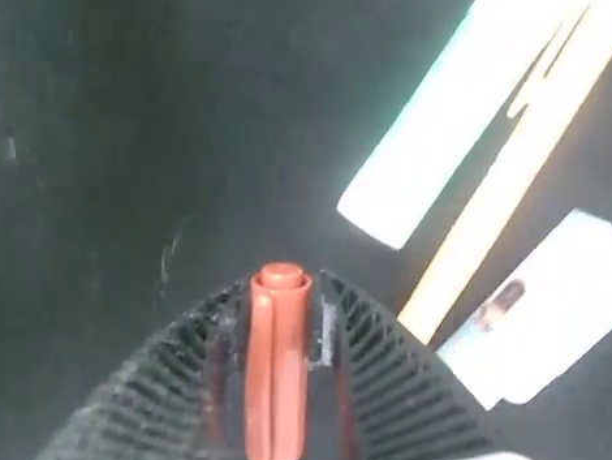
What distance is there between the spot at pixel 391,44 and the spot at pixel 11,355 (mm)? 130 mm
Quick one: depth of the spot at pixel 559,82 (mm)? 151 mm
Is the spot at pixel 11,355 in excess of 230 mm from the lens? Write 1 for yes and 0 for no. 0
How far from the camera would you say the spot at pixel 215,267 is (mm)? 160 mm
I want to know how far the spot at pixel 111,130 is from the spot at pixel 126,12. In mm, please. 29 mm
